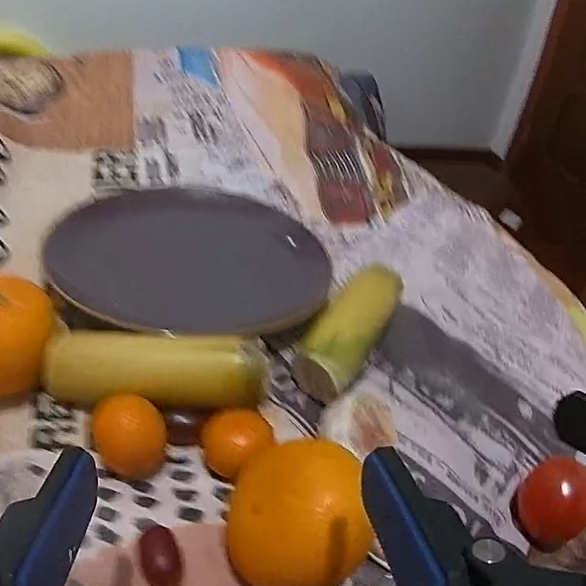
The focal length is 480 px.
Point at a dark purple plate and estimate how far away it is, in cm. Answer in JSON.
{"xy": [162, 260], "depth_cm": 32.4}
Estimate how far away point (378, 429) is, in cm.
23.5
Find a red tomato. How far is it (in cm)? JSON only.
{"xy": [559, 498], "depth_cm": 19.3}
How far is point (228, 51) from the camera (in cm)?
57.5
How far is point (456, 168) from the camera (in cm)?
189.9
